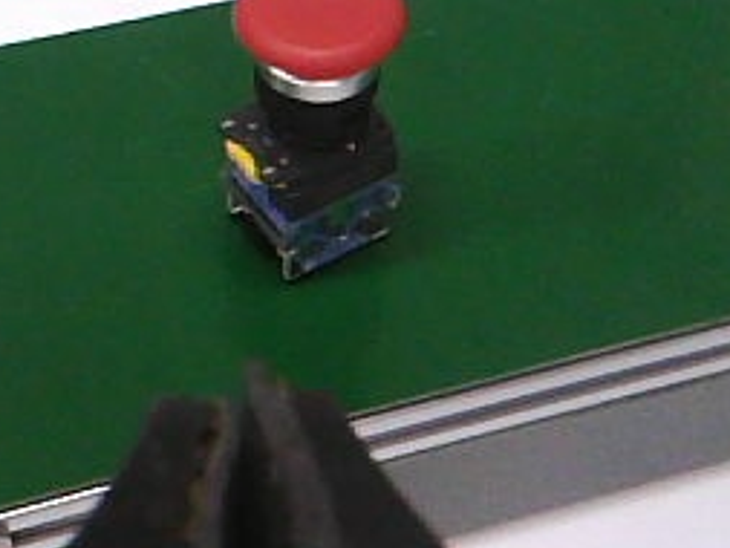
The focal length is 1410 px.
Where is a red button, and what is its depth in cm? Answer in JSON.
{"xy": [324, 18], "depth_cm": 30.2}
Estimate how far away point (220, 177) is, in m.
0.376
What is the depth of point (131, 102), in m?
0.396
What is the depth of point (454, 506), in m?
0.375
